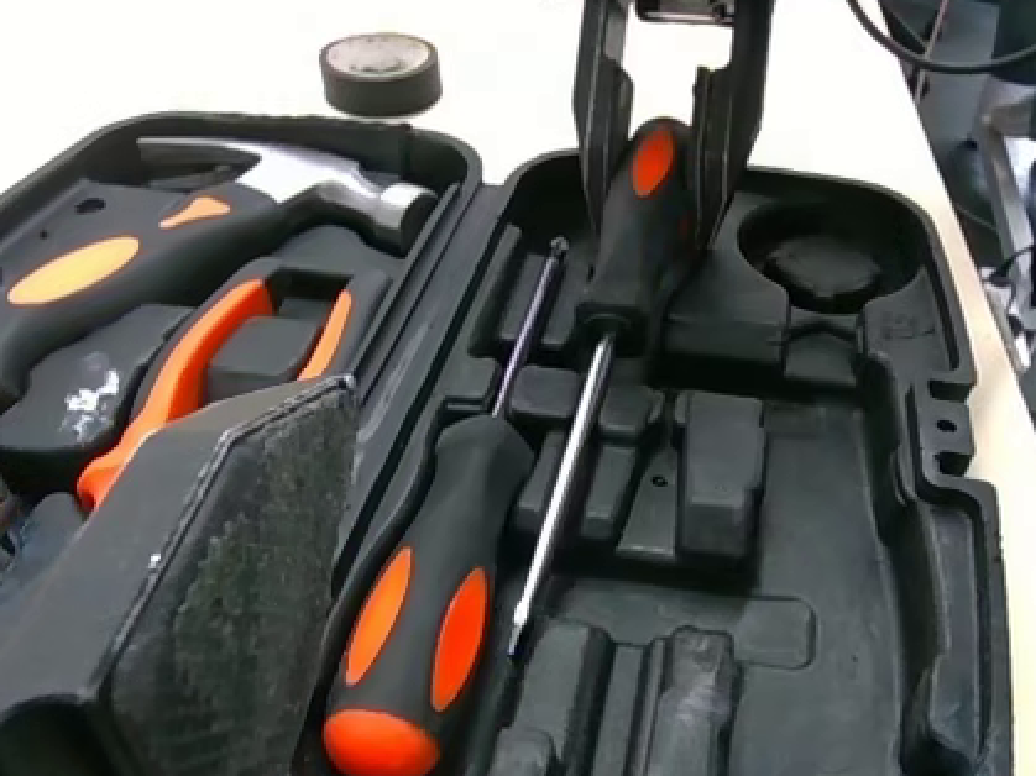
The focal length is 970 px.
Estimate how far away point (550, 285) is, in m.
0.286
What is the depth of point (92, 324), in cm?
26.2
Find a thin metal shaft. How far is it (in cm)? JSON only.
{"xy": [599, 364], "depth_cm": 25.2}
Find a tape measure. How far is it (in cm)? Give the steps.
Position in the image: (374, 72)
Opposite edges: (324, 80), (439, 69)
Apparent span = √((439 − 324)² + (80 − 69)²) = 116 px
Real span ≈ 4.8 cm
Depth = focal length × real span ÷ apparent span = 970 × 4.8 ÷ 116 = 40.1 cm
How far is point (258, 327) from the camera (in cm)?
26.9
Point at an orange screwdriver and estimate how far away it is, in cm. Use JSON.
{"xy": [396, 698], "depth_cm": 18.4}
